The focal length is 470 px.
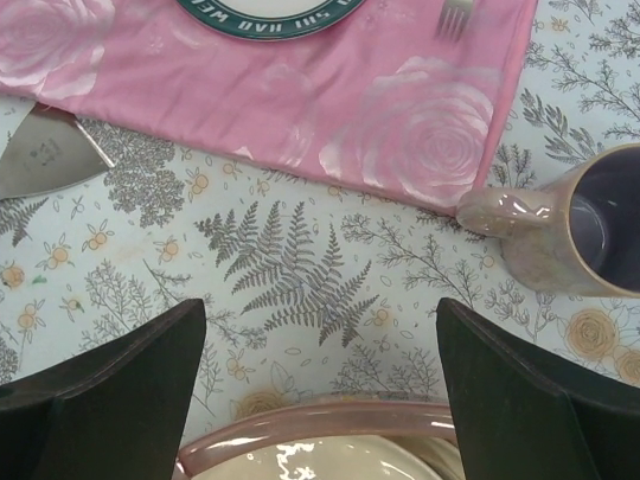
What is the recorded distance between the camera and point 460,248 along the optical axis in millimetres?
367

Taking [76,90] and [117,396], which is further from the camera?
[76,90]

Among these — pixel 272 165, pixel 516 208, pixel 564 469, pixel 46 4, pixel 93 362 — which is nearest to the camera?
pixel 564 469

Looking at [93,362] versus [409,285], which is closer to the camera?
[93,362]

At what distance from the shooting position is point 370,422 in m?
0.204

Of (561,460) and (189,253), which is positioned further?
(189,253)

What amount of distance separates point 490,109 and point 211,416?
324mm

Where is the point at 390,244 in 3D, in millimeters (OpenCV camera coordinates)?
(56, 4, 370)

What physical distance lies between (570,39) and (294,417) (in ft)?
1.210

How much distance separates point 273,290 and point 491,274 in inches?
6.80

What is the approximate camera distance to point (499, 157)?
37.3 cm

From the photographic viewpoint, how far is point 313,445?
0.282 m

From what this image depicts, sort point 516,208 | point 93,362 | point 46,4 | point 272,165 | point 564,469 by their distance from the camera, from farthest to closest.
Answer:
point 46,4 → point 272,165 → point 516,208 → point 93,362 → point 564,469

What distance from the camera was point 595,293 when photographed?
276 mm

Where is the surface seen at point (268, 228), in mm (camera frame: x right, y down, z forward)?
(-41, -9, 377)

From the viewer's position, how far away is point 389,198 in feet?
1.179

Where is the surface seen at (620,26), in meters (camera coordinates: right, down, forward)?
(0.246, -0.175, 0.378)

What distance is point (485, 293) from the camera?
0.363 meters

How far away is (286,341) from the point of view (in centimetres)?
36.7

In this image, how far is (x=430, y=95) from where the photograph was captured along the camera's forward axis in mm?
370

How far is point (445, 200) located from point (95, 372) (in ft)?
0.995

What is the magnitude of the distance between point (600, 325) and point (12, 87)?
0.499 m

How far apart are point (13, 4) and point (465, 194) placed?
404mm
